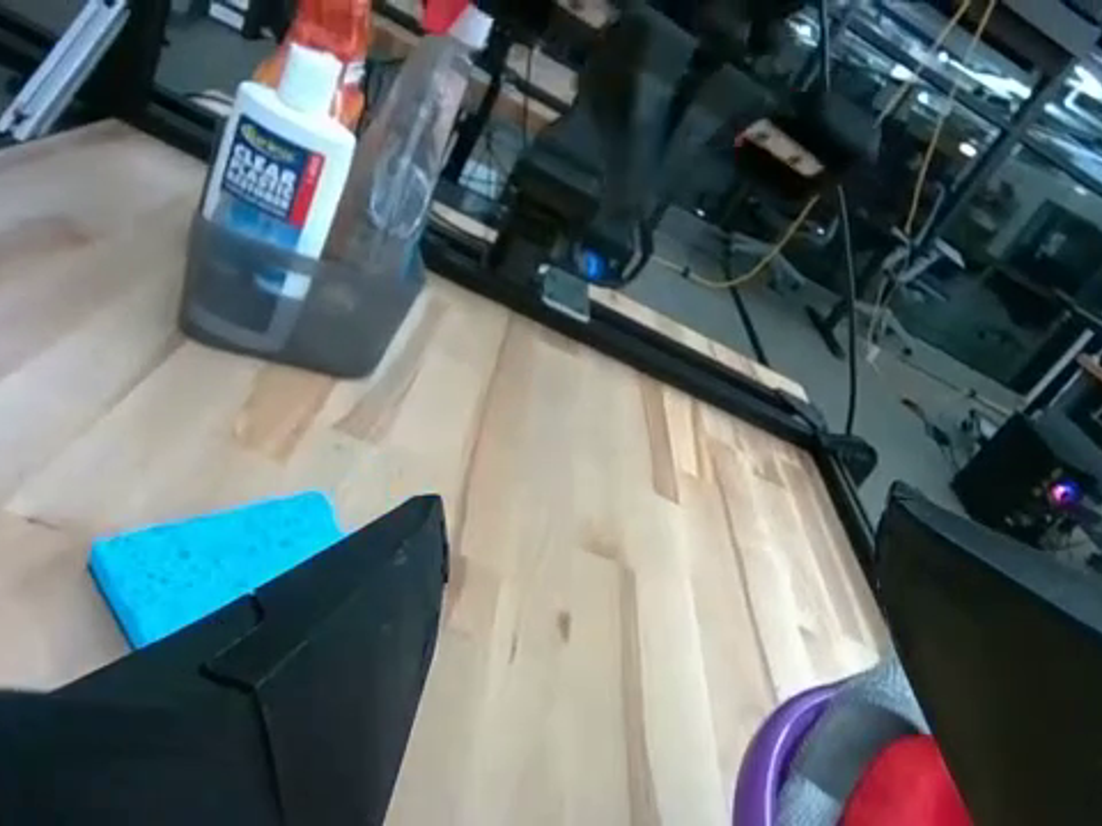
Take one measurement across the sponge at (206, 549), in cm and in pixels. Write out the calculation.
Physical size ≈ 10.8 cm
Edge pixels: (106, 600), (324, 491)
Size in the image = √((324 − 106)² + (600 − 491)²) = 244 px
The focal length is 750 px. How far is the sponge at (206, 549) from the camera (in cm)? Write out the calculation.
Distance = focal length × physical size ÷ size in the image = 750 × 10.8 ÷ 244 = 33.2 cm
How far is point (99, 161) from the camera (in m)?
0.56
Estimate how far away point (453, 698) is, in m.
0.34
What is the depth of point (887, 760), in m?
0.23
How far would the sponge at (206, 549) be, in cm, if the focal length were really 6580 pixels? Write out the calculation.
Distance = focal length × physical size ÷ size in the image = 6580 × 10.8 ÷ 244 = 291.2 cm
